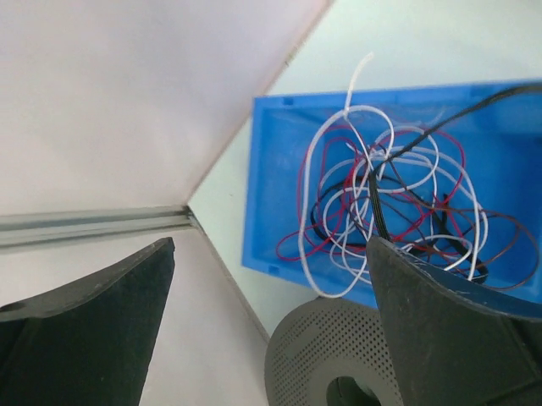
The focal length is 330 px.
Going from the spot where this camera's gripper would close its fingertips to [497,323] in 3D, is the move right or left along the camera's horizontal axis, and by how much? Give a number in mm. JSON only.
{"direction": "right", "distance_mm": 46}

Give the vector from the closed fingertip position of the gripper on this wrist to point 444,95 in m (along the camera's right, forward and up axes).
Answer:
(0.107, 0.050, 0.082)

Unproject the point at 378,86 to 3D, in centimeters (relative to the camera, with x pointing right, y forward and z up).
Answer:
(11.0, 33.6, 11.7)

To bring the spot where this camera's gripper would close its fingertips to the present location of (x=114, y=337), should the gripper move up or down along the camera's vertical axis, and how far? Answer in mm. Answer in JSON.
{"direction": "down", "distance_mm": 22}

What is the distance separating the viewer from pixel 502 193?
0.891ft

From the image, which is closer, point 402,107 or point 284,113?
point 402,107

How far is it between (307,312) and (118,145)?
26.8 cm

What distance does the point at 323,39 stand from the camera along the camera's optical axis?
371 mm

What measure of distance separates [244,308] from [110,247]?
21.2 cm

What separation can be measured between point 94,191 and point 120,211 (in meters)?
0.06

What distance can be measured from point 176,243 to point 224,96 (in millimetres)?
241

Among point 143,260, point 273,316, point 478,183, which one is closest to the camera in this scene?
point 143,260

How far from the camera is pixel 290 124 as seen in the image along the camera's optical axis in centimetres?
31.8

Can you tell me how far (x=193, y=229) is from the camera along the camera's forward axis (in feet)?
1.79

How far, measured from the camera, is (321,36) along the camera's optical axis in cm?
37.2

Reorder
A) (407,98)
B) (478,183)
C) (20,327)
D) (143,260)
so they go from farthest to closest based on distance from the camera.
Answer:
1. (478,183)
2. (407,98)
3. (143,260)
4. (20,327)

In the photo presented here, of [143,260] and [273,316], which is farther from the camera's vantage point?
[273,316]

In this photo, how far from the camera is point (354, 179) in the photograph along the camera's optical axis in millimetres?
330

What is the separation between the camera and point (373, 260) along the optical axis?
14.0 centimetres

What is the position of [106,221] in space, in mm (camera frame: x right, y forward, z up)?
(-219, 430, -27)

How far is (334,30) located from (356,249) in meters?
0.24

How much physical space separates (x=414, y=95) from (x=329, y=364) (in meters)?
0.24

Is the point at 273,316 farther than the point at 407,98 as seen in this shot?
Yes

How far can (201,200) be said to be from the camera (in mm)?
496

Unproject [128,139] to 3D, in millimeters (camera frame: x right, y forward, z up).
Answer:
(-159, 362, 67)

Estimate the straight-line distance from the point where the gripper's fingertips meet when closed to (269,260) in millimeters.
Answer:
145

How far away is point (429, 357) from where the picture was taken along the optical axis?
90 millimetres
